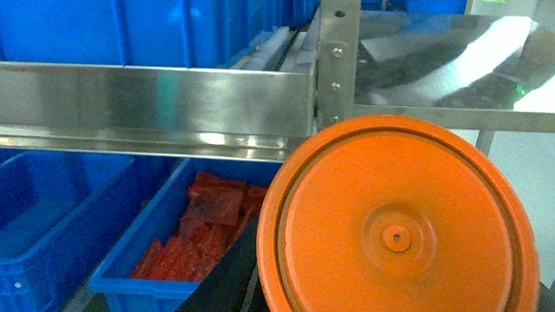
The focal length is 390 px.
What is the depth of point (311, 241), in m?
0.066
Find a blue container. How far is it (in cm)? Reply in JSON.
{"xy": [140, 304], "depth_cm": 65.5}
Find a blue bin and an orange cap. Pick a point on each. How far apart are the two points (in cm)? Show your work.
Blue bin: at (80, 212), depth ≈ 81.3 cm
Orange cap: at (396, 244), depth ≈ 6.6 cm
Gap across the image ≈ 53.4 cm
Depth gap = 81.3 − 6.6 = 74.7 cm
Distance = √(gap across the image² + depth gap²) = √(53.4² + 74.7²) = 91.8 cm
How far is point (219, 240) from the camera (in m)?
0.863
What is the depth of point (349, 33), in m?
0.485
